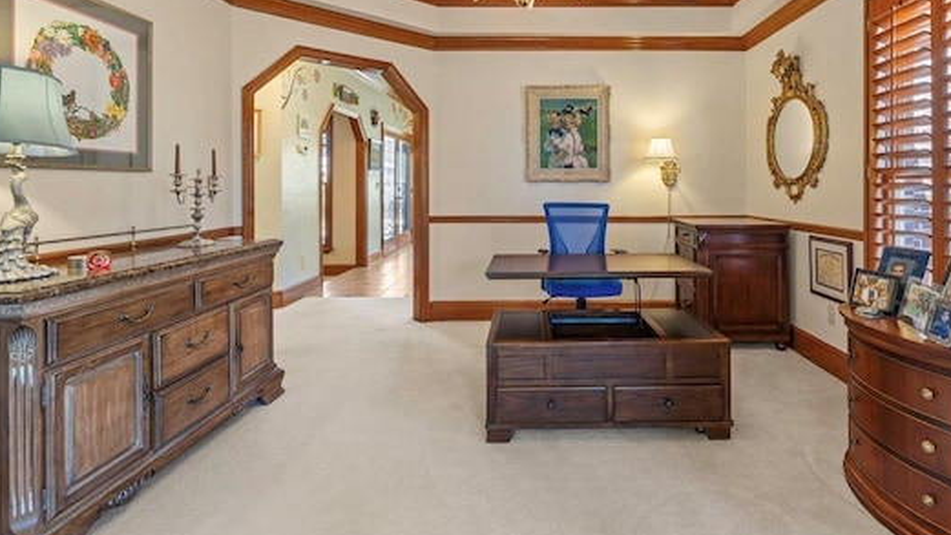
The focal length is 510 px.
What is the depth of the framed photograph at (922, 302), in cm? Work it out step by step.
Edges: (928, 284), (909, 325)
Physical size ≈ 17.1 cm
Size in pixels = sqrt((928 - 909)^2 + (325 - 284)^2) = 45 px
Depth = focal length * physical size / size in pixels = 510 * 17.1 / 45 = 193.8 cm
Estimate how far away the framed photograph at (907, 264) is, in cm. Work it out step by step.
Edges: (877, 264), (929, 264)
Physical size ≈ 22.3 cm
Size in pixels = 929 - 877 = 52 px
Depth = focal length * physical size / size in pixels = 510 * 22.3 / 52 = 218.7 cm
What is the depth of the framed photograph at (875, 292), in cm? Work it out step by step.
Edges: (850, 289), (899, 299)
Physical size ≈ 21.0 cm
Size in pixels = sqrt((899 - 850)^2 + (299 - 289)^2) = 50 px
Depth = focal length * physical size / size in pixels = 510 * 21.0 / 50 = 214.2 cm
